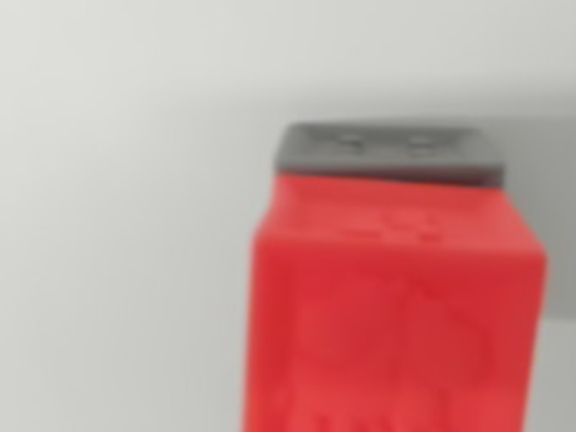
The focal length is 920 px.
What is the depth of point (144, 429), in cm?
29.0
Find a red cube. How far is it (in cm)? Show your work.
Location: (398, 288)
Opposite edges: (250, 334), (532, 351)
Span in pixels = √((532 - 250)² + (351 - 334)²) = 283 px
Actual span ≈ 5.3 cm
Depth = focal length × actual span / span in pixels = 920 × 5.3 / 283 = 17.2 cm
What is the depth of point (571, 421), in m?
0.289
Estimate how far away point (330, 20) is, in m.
0.254
